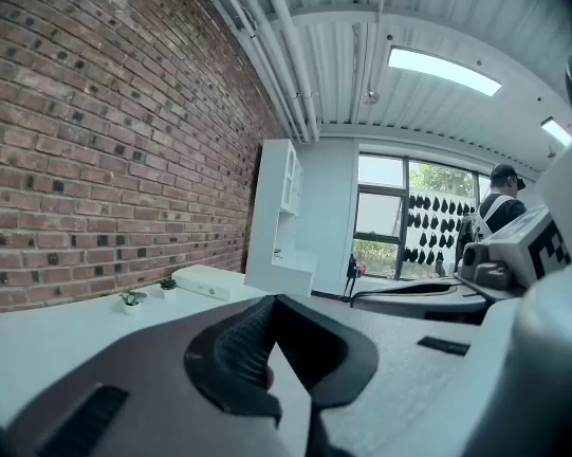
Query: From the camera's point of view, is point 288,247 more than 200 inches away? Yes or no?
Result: No.
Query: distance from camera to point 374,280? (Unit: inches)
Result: 101.1 inches.
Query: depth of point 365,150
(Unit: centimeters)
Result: 263.0 centimeters.
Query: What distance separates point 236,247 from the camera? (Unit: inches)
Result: 54.4 inches.
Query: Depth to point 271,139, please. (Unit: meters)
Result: 1.749 meters.
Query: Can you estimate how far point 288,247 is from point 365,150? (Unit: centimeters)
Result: 227.9 centimeters.
